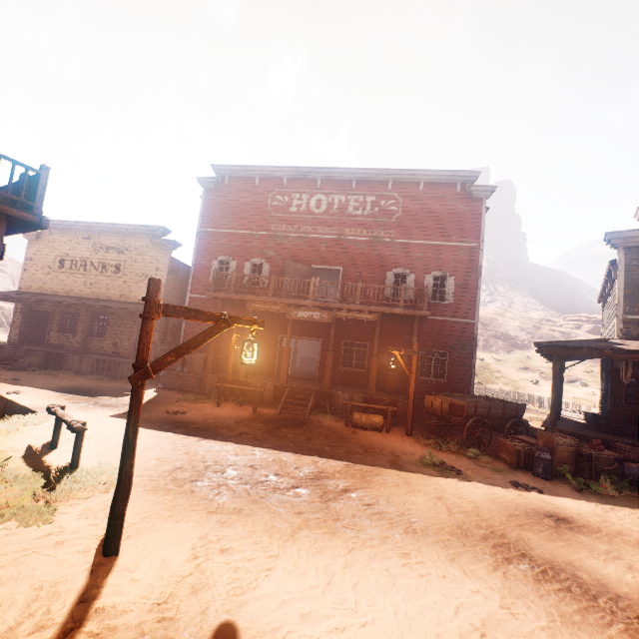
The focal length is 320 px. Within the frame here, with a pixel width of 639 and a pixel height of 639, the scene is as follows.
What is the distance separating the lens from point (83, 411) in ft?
32.3

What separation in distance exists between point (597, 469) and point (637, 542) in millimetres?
3252

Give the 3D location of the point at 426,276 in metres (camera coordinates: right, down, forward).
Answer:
(5.65, -2.29, 16.81)

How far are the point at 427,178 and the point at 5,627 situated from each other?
19716 mm

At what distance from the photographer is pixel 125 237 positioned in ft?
64.4

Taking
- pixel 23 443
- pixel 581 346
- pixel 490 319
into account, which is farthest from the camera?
pixel 490 319

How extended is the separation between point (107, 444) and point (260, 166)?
16301 mm

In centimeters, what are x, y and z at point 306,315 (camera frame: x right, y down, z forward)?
(-60, -20, 1423)

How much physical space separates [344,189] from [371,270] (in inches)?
194

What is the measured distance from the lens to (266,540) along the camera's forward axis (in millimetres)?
4434

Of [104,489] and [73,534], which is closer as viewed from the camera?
[73,534]

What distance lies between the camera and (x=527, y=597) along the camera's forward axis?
3920 millimetres

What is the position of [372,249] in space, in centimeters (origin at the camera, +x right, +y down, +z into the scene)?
(291, -384, 1742)

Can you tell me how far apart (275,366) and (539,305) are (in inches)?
2707

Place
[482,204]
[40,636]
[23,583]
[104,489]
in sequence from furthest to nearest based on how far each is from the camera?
[482,204] → [104,489] → [23,583] → [40,636]

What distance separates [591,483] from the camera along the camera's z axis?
783cm

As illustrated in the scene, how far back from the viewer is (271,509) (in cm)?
530

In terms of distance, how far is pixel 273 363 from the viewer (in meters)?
17.5

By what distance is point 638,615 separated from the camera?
12.6 ft

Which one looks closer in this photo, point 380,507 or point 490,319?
point 380,507

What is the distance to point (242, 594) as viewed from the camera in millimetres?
3463

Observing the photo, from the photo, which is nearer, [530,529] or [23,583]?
[23,583]

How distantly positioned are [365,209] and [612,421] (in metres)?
13.9
